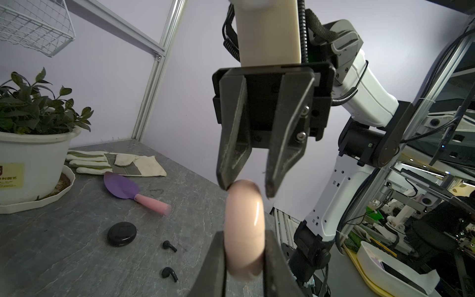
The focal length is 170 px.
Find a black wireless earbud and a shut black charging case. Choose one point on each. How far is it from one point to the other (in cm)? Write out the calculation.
Black wireless earbud: at (168, 245), depth ~ 36.2 cm
Shut black charging case: at (122, 233), depth ~ 33.0 cm
Difference across the image ~ 8.8 cm
Depth difference = 36.2 - 33.0 = 3.2 cm
Straight-line distance = sqrt(difference across the image**2 + depth difference**2) = sqrt(8.8**2 + 3.2**2) = 9.4 cm
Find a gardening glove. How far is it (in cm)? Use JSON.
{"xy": [116, 164], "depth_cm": 52.1}
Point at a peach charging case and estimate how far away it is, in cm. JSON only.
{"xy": [244, 226], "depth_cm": 7.4}
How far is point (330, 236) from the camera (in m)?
0.40
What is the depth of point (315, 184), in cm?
74.8
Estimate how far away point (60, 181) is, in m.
0.39
